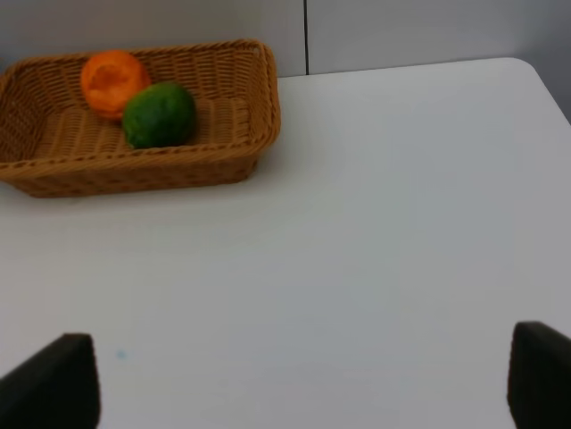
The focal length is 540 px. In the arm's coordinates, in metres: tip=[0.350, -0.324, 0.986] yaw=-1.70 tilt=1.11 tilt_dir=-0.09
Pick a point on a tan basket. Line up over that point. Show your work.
Tan basket: at (53, 174)
Going straight down, the gripper lands: below the picture
Offset right in the picture ≈ -0.226 m
Offset up in the picture ≈ 0.291 m
Picture right, in the arm's axes = (cos(yaw), sin(yaw)) = (cos(-1.70), sin(-1.70)) = (-0.129, -0.992)
Picture up, in the arm's axes = (-sin(yaw), cos(yaw)) = (0.992, -0.129)
Move = offset right · picture right + offset up · picture up = -0.226 · (-0.129, -0.992) + 0.291 · (0.992, -0.129) = (0.318, 0.187) m
New position = tip + move = (0.350, -0.324) + (0.318, 0.187) = (0.668, -0.137) m
Distance to move = √(0.318² + 0.187²) = 0.369 m
Already lined up (within 0.02 m)? 0.369 ≥ 0.02, so no
